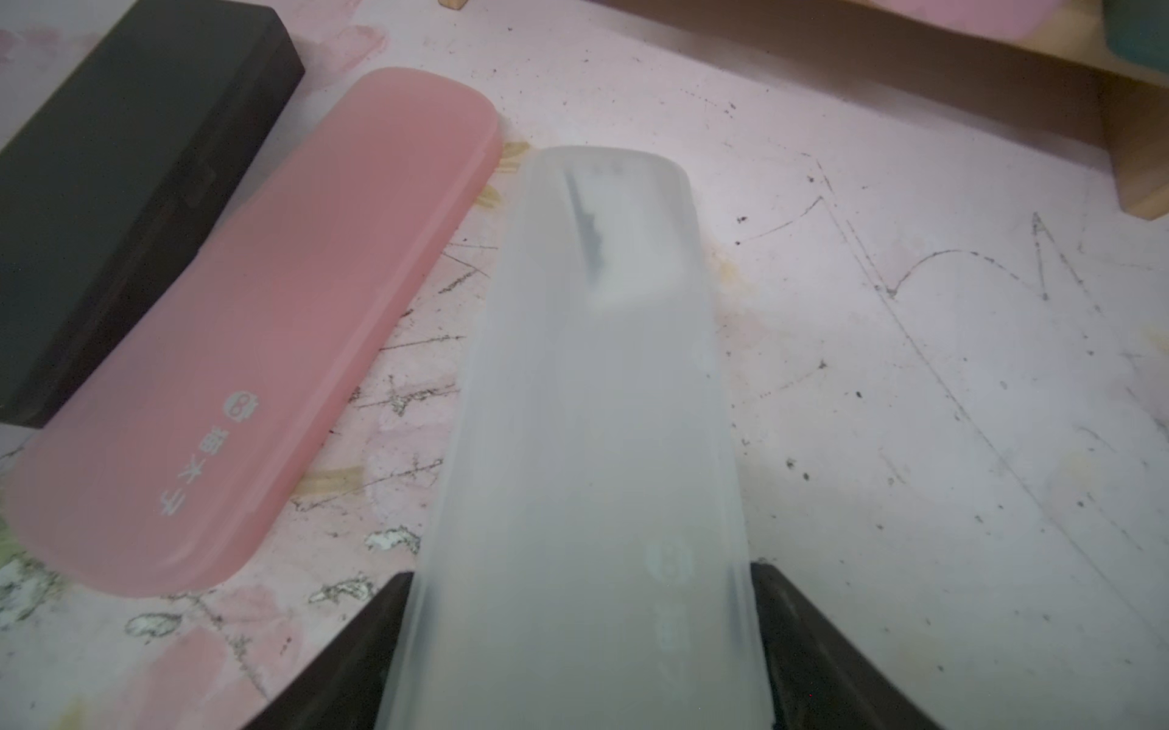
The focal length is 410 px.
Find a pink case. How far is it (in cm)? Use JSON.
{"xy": [152, 482], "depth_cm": 12.4}
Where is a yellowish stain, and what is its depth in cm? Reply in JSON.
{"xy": [335, 480], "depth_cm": 14.5}
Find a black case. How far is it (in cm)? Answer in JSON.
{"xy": [123, 165], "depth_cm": 16.1}
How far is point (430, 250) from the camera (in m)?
0.171
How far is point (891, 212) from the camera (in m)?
0.201
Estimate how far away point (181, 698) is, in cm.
12.0
